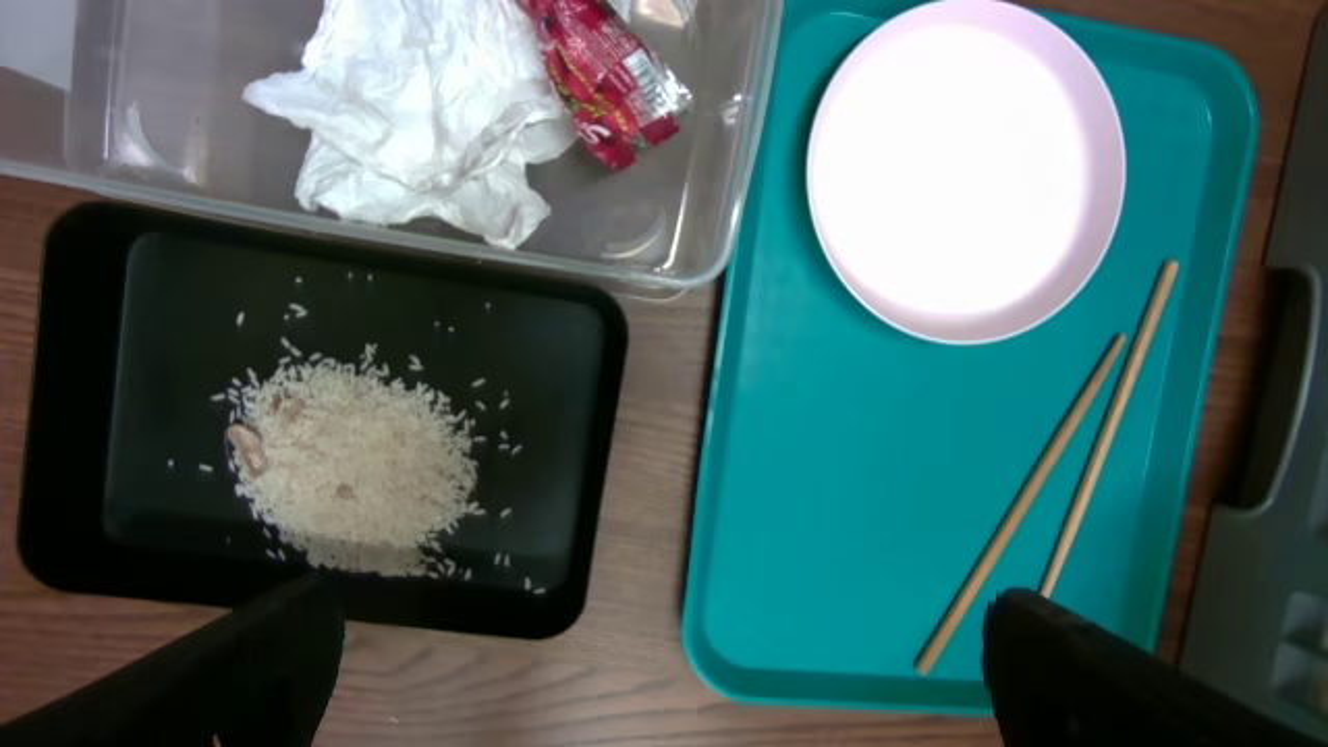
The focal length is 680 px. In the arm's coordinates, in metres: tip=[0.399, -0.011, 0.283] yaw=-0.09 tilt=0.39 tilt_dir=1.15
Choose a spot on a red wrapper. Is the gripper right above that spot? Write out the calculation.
Red wrapper: at (625, 94)
Spot straight below the gripper: (595, 392)
Offset right in the picture ≈ 0.013 m
Offset up in the picture ≈ 0.155 m
Picture right, in the arm's axes = (cos(yaw), sin(yaw)) = (cos(-0.09), sin(-0.09)) = (0.996, -0.090)
Picture up, in the arm's axes = (-sin(yaw), cos(yaw)) = (0.090, 0.996)
Move = offset right × picture right + offset up × picture up = 0.013 × (0.996, -0.090) + 0.155 × (0.090, 0.996) = (0.027, 0.153) m
Target = tip + move = (0.399, -0.011) + (0.027, 0.153) = (0.426, 0.142) m
Length of the move = √(0.027² + 0.153²) = 0.155 m
Lined up (within 0.02 m)? 0.155 ≥ 0.02, so no
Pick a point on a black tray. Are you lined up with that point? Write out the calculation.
Black tray: at (135, 526)
Spot straight below the gripper: (595, 392)
Offset right in the picture ≈ -0.246 m
Offset up in the picture ≈ -0.072 m
Picture right, in the arm's axes = (cos(yaw), sin(yaw)) = (cos(-0.09), sin(-0.09)) = (0.996, -0.090)
Picture up, in the arm's axes = (-sin(yaw), cos(yaw)) = (0.090, 0.996)
Move = offset right × picture right + offset up × picture up = -0.246 × (0.996, -0.090) + (-0.072) × (0.090, 0.996) = (-0.251, -0.050) m
Target = tip + move = (0.399, -0.011) + (-0.251, -0.050) = (0.148, -0.061) m
Length of the move = √((-0.251)² + (-0.050)²) = 0.256 m
Lined up (within 0.02 m)? 0.256 ≥ 0.02, so no
